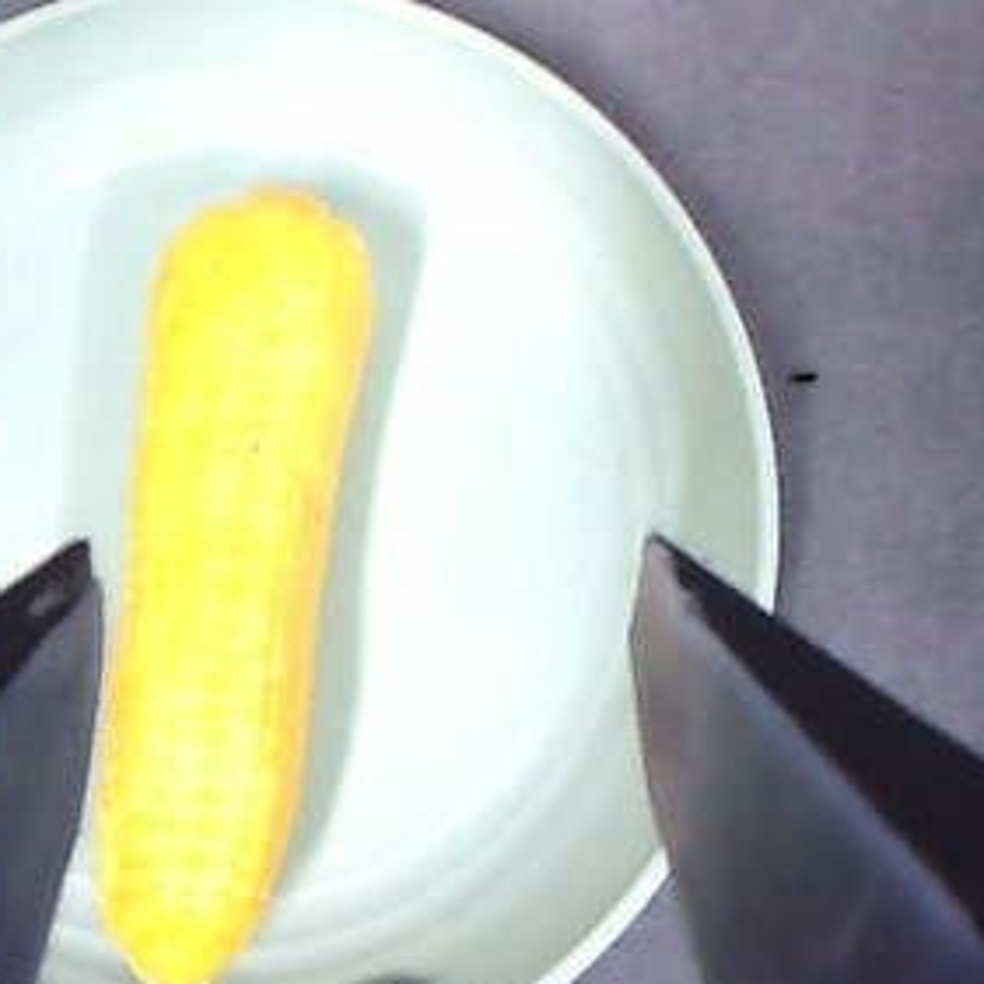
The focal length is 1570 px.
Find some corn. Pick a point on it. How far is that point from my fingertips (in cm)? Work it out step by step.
Where the fingertips would meet: at (369, 580), depth ~ 13.4 cm
Corn: at (260, 313), depth ~ 26.9 cm
Forward = object depth - fingertip depth = 26.9 - 13.4 = 13.5 cm
Right of the fingertips ~ -1.9 cm
Down from the fingertips ~ -1.9 cm
Straight-line distance = sqrt(forward**2 + right**2 + down**2) = sqrt(13.5**2 + (-1.9)**2 + (-1.9)**2) = 13.8 cm
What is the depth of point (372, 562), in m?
0.294
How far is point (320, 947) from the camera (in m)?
0.277
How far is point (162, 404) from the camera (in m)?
0.269
